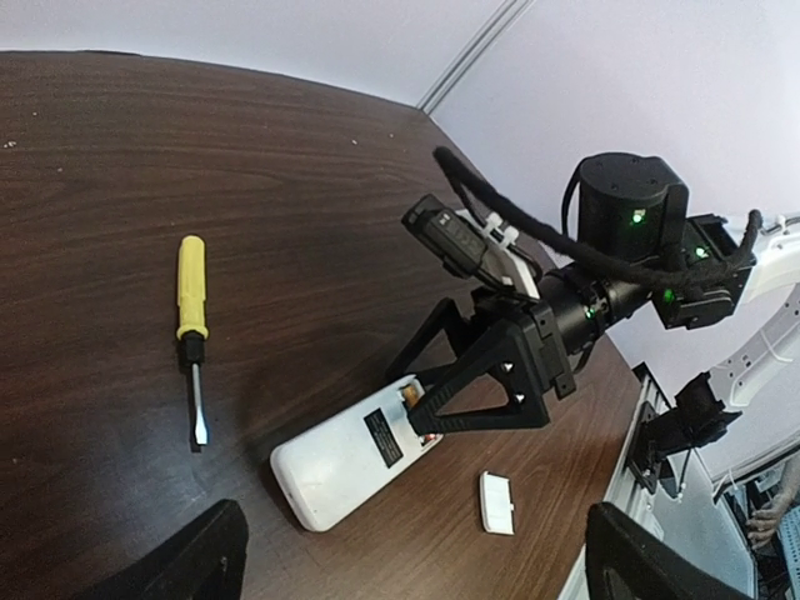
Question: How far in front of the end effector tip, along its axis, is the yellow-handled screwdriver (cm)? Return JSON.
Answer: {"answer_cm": 14}

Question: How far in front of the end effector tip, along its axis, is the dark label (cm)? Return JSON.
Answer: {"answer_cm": 14}

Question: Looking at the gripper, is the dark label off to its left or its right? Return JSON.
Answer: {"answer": "left"}

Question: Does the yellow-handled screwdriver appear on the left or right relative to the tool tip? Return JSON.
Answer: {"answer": "left"}

